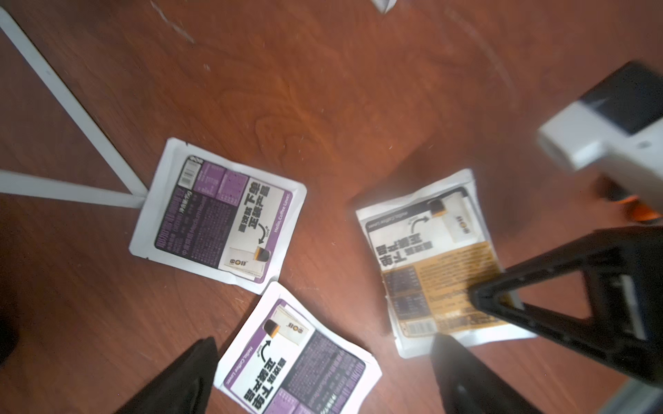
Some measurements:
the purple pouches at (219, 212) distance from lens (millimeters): 201
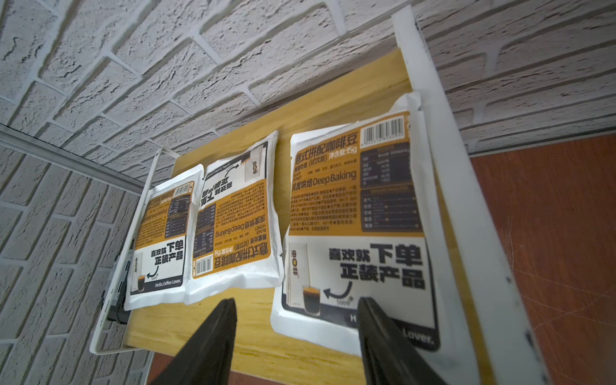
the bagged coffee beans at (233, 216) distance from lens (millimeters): 175
